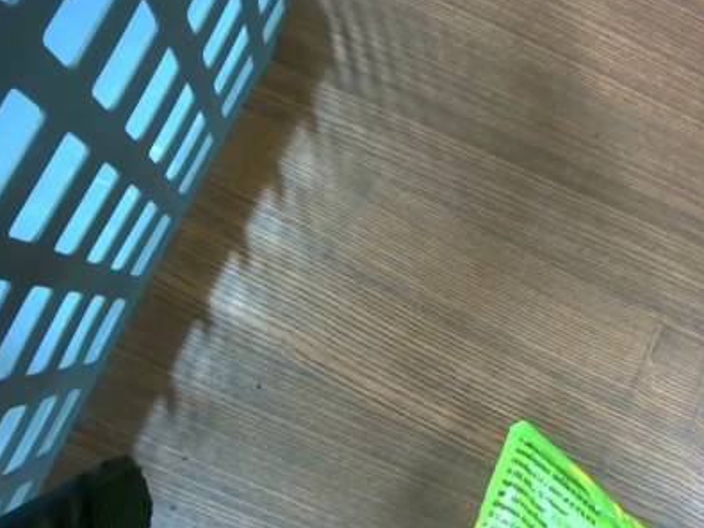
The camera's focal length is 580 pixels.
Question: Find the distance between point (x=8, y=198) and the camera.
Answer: The depth is 13.4 cm.

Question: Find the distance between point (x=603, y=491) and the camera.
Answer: The depth is 26.3 cm.

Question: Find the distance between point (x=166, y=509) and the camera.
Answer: The depth is 27.2 cm.

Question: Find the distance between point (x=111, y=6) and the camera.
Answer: The depth is 13.8 cm.

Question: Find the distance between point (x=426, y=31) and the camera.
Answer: The depth is 30.6 cm.

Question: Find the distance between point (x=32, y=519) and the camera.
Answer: The depth is 7.7 cm.

